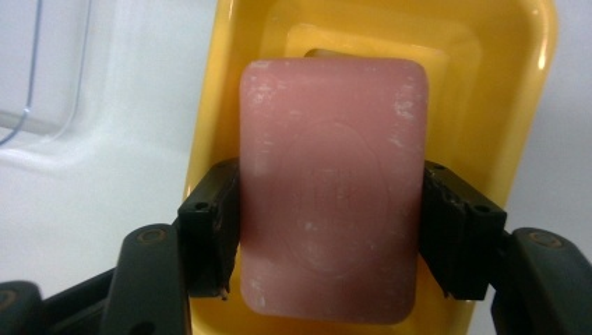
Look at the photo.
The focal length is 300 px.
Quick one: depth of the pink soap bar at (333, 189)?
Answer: The pink soap bar at (333, 189) sits about 7.3 centimetres away.
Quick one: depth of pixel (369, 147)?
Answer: Pixel (369, 147) sits about 7.1 centimetres away.
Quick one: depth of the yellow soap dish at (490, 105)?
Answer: The yellow soap dish at (490, 105) sits about 9.1 centimetres away.
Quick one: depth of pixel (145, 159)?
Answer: Pixel (145, 159) sits about 13.3 centimetres away.
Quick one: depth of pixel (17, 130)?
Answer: Pixel (17, 130) sits about 13.7 centimetres away.
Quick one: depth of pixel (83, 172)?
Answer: Pixel (83, 172) sits about 13.7 centimetres away.
